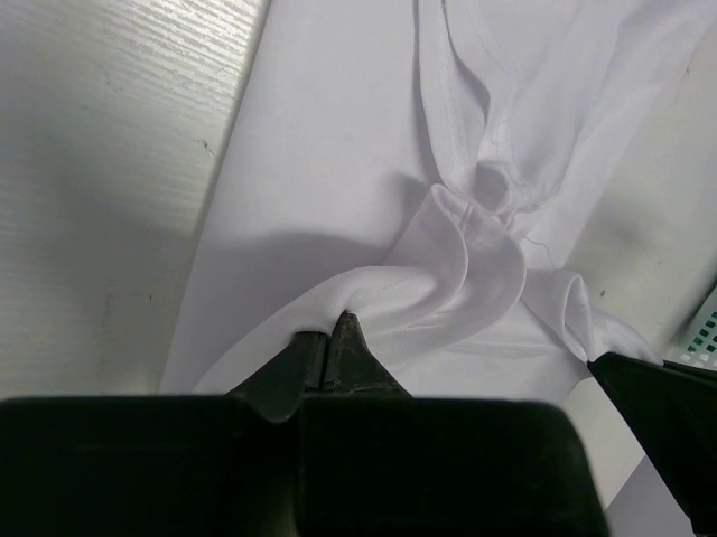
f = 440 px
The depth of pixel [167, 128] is 14.5 centimeters.
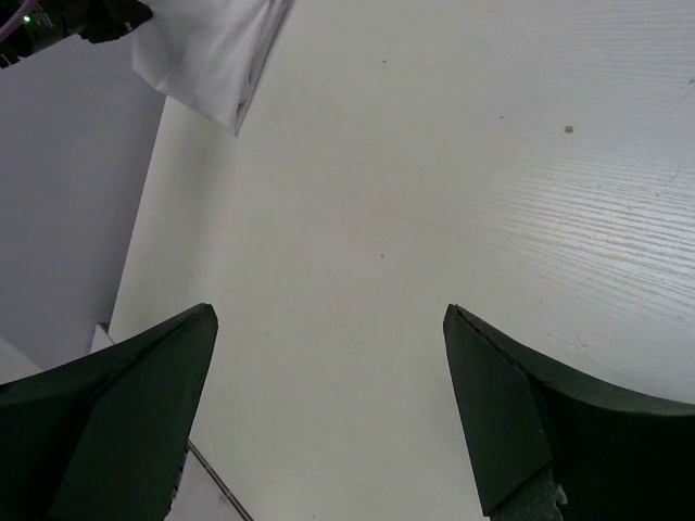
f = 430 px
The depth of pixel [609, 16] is 30.0 centimeters.
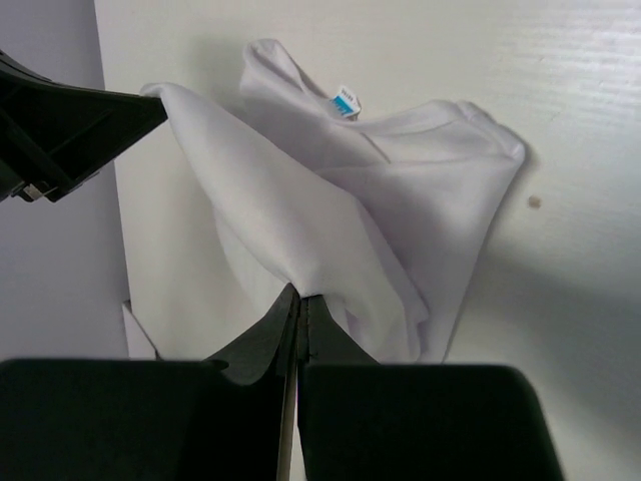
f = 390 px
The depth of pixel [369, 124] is 24.6 centimeters.
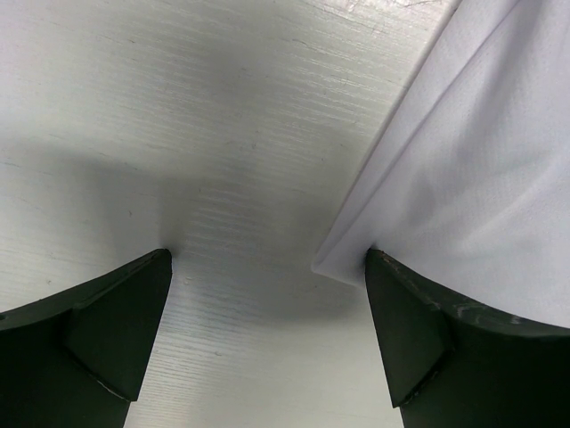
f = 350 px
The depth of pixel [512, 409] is 5.9 centimeters.
